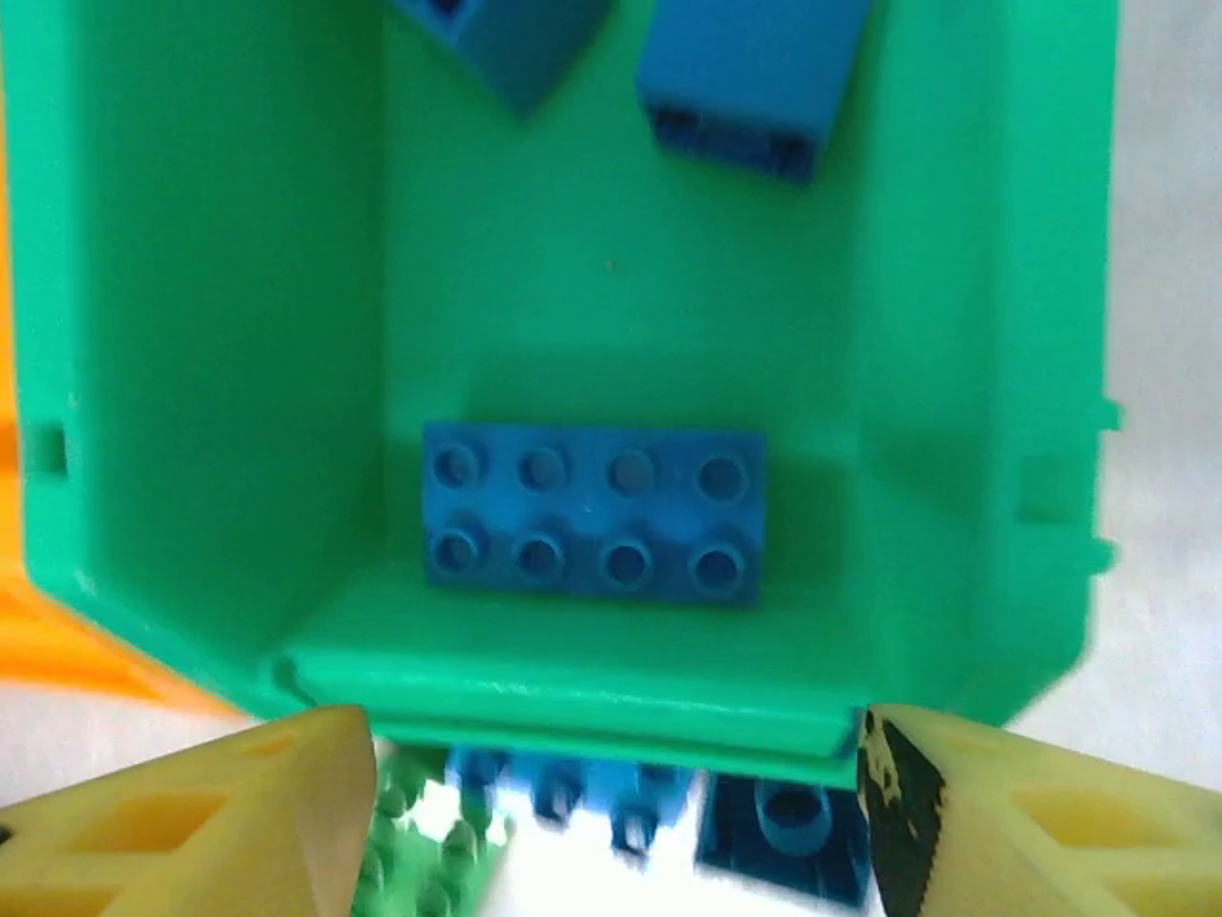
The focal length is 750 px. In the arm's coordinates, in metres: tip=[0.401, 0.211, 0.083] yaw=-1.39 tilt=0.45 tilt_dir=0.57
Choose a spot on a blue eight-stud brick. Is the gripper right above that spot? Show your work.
Blue eight-stud brick: pixel (594, 512)
Where the gripper would land: (640, 683)
Error right in the image ≈ -0.011 m
Error up in the image ≈ 0.023 m
Image right, in the arm's axes = (cos(yaw), sin(yaw)) = (cos(-1.39), sin(-1.39)) = (0.180, -0.984)
Image up, in the arm's axes = (-sin(yaw), cos(yaw)) = (0.984, 0.180)
Move = error right × image right + error up × image up = -0.011 × (0.180, -0.984) + 0.023 × (0.984, 0.180) = (0.021, 0.015) m
New position = tip + move = (0.401, 0.211) + (0.021, 0.015) = (0.422, 0.226) m
Distance to move = √(0.021² + 0.015²) = 0.026 m
Lined up (within 0.02 m)? 0.026 ≥ 0.02, so no
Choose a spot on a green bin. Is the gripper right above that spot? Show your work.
Green bin: pixel (231, 287)
Where the gripper would land: (640, 683)
Error right in the image ≈ -0.061 m
Error up in the image ≈ 0.061 m
Image right, in the arm's axes = (cos(yaw), sin(yaw)) = (cos(-1.39), sin(-1.39)) = (0.180, -0.984)
Image up, in the arm's axes = (-sin(yaw), cos(yaw)) = (0.984, 0.180)
Move = error right × image right + error up × image up = -0.061 × (0.180, -0.984) + 0.061 × (0.984, 0.180) = (0.049, 0.071) m
New position = tip + move = (0.401, 0.211) + (0.049, 0.071) = (0.450, 0.282) m
Distance to move = √(0.049² + 0.071²) = 0.086 m
Lined up (within 0.02 m)? 0.086 ≥ 0.02, so no
